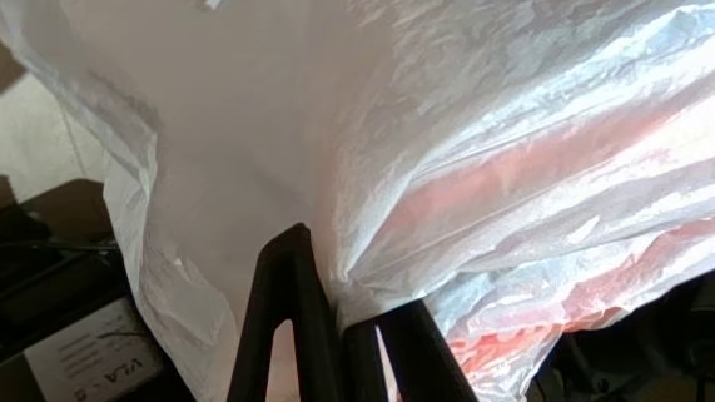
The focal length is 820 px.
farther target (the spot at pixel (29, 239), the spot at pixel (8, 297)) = The spot at pixel (29, 239).
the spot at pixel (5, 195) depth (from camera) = 758 mm.
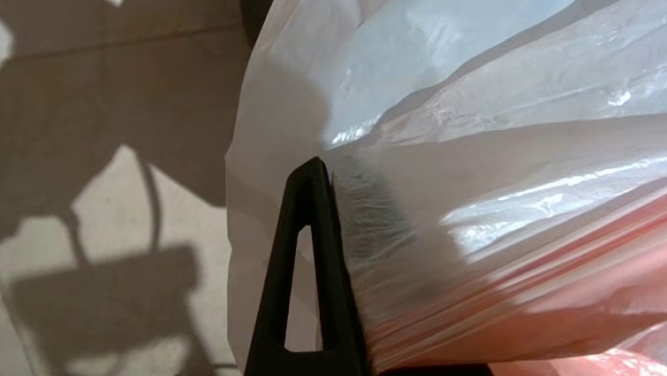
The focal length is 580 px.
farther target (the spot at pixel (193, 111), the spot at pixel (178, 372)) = The spot at pixel (178, 372).
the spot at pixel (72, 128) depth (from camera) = 390 mm.
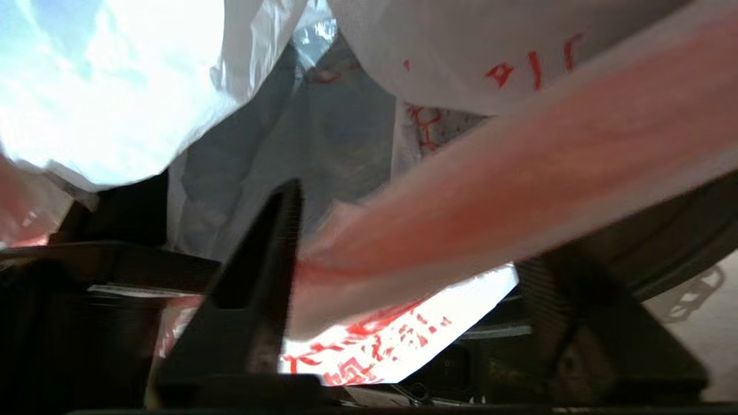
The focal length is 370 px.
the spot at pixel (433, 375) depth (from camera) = 425 mm.
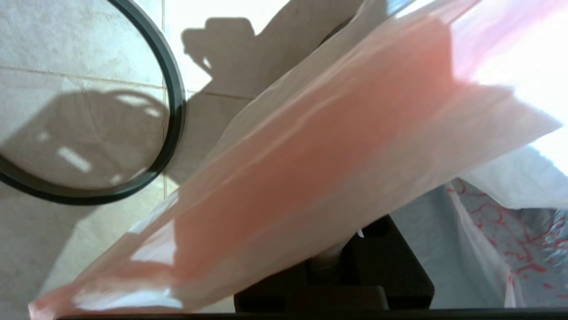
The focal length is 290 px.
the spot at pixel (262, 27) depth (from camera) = 295 mm.
